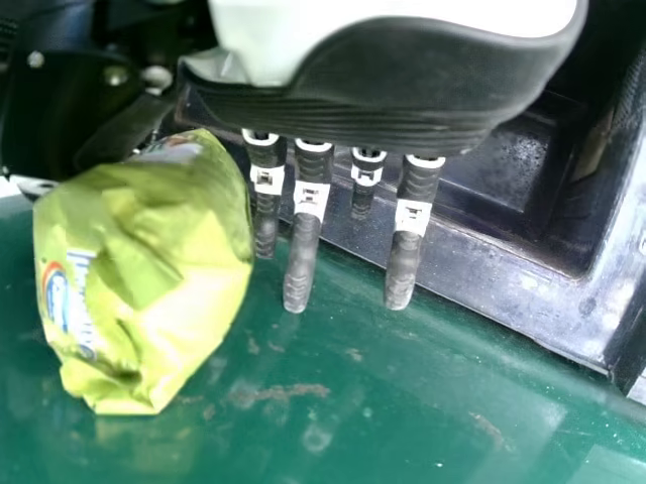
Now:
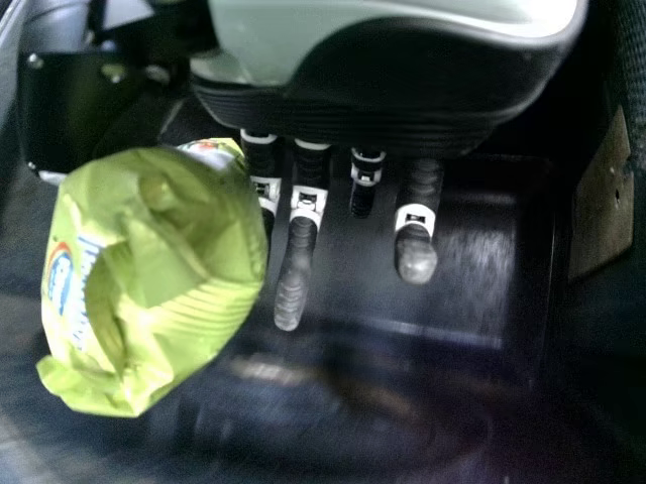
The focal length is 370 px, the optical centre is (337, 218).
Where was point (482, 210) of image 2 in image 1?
[530, 123]
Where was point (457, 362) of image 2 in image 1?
[492, 217]
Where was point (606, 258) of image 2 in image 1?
[586, 174]
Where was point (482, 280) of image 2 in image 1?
[519, 170]
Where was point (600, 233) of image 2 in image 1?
[588, 161]
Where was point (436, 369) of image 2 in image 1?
[479, 218]
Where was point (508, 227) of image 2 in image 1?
[545, 140]
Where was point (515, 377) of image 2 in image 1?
[526, 235]
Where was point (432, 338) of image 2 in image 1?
[479, 198]
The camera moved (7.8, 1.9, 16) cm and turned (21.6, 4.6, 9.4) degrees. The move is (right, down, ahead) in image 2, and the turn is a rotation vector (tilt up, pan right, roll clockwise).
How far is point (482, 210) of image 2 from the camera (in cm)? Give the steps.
Same point in image 1: (530, 123)
Lens distortion: too large to triangulate
Depth: about 33.3 cm
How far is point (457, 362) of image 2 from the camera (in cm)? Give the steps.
Same point in image 1: (492, 217)
Lens distortion: too large to triangulate
Depth: about 29.4 cm
